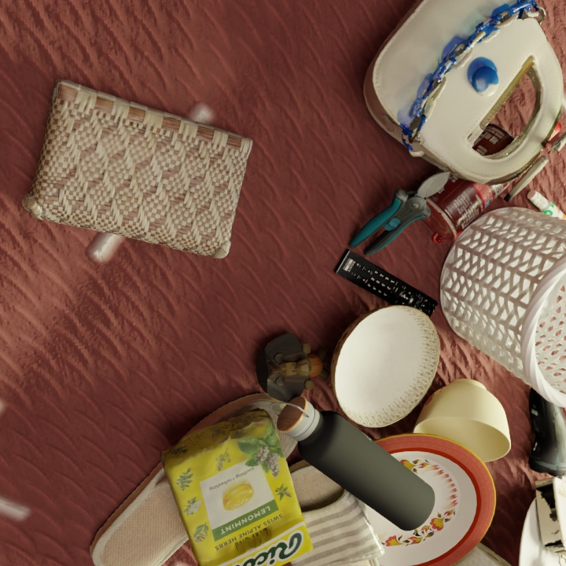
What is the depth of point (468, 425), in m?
0.854
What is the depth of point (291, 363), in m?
0.764
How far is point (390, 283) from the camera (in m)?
0.832
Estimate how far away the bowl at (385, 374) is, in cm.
81.7
